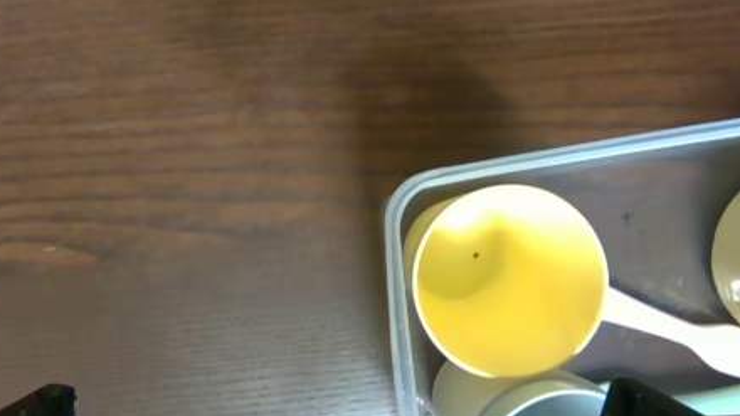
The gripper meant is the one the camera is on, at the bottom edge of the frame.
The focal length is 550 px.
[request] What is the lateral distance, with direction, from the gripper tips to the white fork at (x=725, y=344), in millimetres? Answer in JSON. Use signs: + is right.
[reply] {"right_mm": 224}
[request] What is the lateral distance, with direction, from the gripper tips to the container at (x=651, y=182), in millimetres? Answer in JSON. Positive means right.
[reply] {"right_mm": 180}
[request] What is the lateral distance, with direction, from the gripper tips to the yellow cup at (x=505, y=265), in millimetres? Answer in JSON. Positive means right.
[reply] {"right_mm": 89}
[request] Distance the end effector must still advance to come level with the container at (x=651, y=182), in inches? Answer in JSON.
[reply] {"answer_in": 8.2}
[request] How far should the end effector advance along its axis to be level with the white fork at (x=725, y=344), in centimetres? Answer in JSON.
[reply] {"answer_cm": 17.2}
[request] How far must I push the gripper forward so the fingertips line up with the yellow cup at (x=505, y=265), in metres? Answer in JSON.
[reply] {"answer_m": 0.163}
